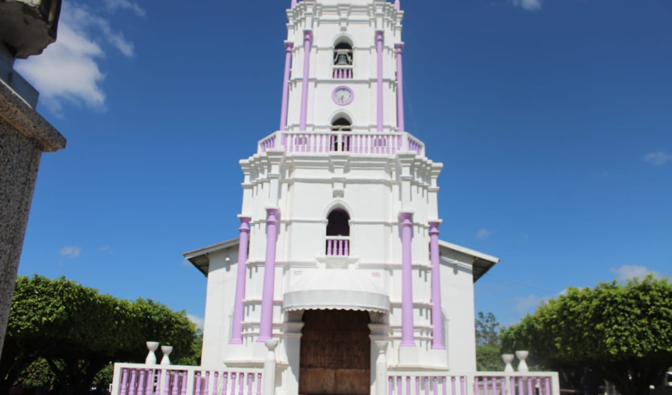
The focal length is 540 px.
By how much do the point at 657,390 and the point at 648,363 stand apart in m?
9.15

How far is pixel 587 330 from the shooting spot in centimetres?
2411

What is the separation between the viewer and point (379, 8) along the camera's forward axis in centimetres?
2239

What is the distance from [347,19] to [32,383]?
3233 cm

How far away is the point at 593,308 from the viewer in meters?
23.6

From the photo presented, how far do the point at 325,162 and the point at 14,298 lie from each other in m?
12.9

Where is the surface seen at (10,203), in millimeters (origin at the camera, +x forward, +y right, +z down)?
(3393, -2034, 35)

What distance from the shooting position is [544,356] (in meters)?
34.6

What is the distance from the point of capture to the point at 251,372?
1396 cm

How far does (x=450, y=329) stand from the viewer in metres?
20.6

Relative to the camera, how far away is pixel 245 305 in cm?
1767

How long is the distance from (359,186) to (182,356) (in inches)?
853

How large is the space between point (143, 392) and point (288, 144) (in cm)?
923

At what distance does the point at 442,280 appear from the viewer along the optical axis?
21438 millimetres

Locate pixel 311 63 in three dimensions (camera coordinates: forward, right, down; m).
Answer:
(21.80, -1.00, -5.38)

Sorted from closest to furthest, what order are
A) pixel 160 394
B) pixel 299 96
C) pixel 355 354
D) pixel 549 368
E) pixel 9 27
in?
pixel 9 27
pixel 160 394
pixel 355 354
pixel 299 96
pixel 549 368

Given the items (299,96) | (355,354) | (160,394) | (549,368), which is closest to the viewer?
(160,394)

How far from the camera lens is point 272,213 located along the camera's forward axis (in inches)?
696

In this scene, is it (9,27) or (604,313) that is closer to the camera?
(9,27)

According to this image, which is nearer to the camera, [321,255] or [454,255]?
[321,255]

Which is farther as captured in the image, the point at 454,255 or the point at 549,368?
the point at 549,368

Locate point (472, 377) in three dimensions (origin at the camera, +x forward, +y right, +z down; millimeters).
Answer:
(13828, 3469, 4592)

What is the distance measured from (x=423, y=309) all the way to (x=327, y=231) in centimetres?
456
